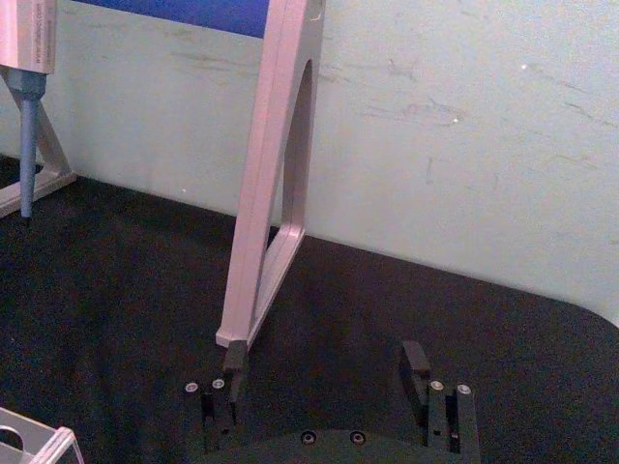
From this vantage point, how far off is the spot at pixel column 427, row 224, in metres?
0.389 m or so.

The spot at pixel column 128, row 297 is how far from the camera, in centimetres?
Its depth is about 30.8 cm.

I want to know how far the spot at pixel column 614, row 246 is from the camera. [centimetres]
The depth is 35.9 cm.

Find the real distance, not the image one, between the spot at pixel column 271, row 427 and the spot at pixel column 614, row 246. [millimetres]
Roughly 355 mm.

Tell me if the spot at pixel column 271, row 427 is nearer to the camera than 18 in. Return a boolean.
True

